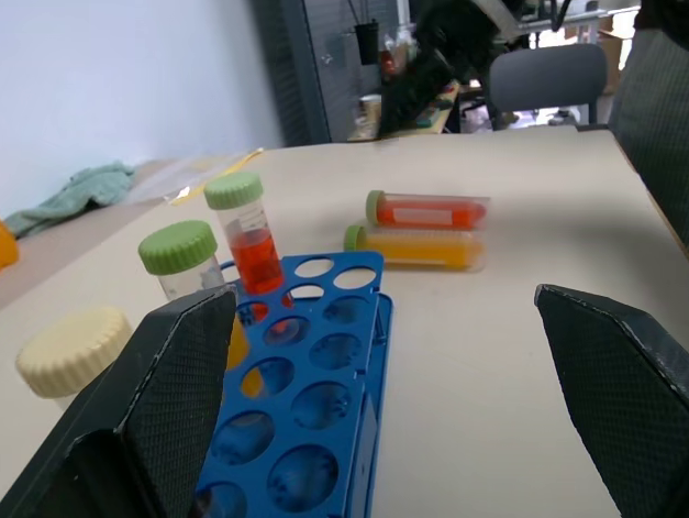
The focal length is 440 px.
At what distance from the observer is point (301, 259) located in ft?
1.057

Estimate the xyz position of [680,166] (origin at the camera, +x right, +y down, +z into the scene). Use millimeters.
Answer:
(476, -131, 609)

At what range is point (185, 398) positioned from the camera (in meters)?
0.072

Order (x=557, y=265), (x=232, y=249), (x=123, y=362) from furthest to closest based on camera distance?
(x=557, y=265)
(x=232, y=249)
(x=123, y=362)

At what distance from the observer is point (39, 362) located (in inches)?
5.24

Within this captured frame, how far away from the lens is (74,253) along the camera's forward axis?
0.538 metres

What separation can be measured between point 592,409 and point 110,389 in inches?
3.20

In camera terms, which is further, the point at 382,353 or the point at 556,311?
the point at 382,353

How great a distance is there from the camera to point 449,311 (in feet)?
1.008

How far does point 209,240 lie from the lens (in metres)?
0.205

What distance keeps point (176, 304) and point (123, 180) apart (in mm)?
745

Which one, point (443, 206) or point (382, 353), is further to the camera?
point (443, 206)

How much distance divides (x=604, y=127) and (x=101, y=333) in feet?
2.355

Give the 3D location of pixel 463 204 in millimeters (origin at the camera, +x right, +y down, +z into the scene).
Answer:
(111, -52, 409)

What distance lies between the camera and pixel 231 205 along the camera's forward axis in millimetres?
257

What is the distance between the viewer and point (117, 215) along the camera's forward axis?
0.639m

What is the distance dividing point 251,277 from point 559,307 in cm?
22.0

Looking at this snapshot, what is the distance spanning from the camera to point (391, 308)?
0.315 metres

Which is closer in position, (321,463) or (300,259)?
(321,463)

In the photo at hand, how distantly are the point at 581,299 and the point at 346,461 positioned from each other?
118 mm

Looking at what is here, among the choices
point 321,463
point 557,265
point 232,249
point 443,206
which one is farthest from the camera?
point 443,206

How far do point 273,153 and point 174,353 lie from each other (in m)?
0.750

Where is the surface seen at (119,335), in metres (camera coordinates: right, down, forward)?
(-0.076, 0.026, 0.146)
